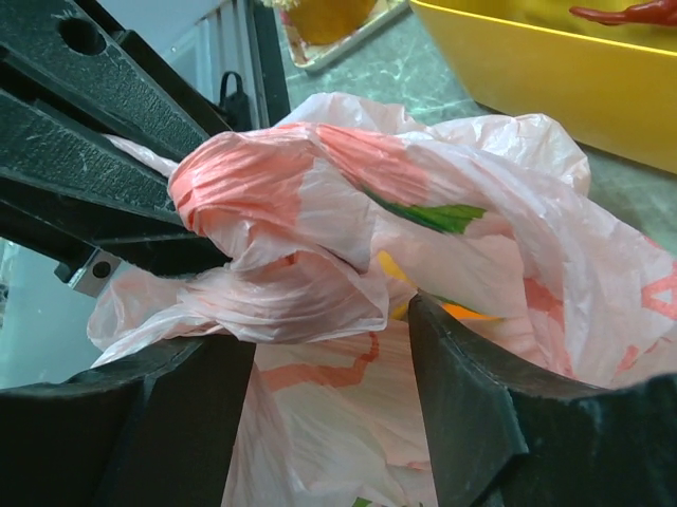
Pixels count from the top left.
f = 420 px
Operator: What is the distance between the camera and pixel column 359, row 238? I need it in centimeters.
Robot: About 8.7 centimeters
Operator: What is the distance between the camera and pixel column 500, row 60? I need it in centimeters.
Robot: About 23.9 centimeters
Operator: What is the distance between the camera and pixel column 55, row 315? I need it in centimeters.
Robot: About 54.6 centimeters
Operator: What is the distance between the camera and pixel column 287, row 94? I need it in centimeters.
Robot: About 45.8 centimeters
